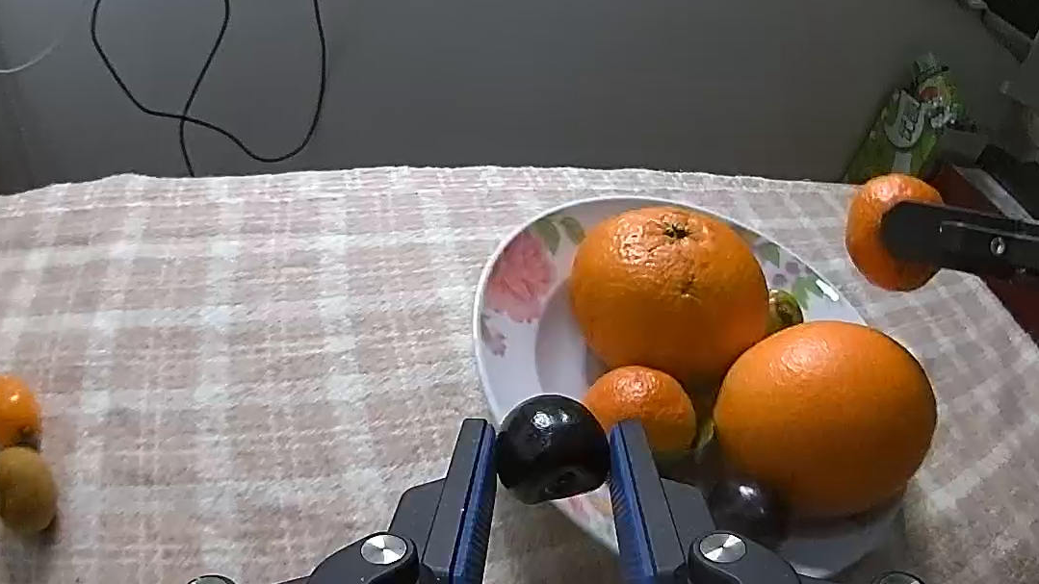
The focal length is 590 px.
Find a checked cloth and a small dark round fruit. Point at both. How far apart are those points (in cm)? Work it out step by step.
Checked cloth: at (227, 300), depth ~ 21.1 cm
Small dark round fruit: at (551, 459), depth ~ 11.5 cm
Gap across the image ~ 13.2 cm
Depth gap = 21.1 - 11.5 = 9.6 cm
Distance = sqrt(gap across the image**2 + depth gap**2) = sqrt(13.2**2 + 9.6**2) = 16.3 cm
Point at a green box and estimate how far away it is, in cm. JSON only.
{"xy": [911, 120], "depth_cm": 76.7}
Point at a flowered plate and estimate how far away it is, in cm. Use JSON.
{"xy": [502, 308], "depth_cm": 20.4}
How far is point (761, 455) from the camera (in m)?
0.161
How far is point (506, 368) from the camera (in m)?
0.186
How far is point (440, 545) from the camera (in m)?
0.081
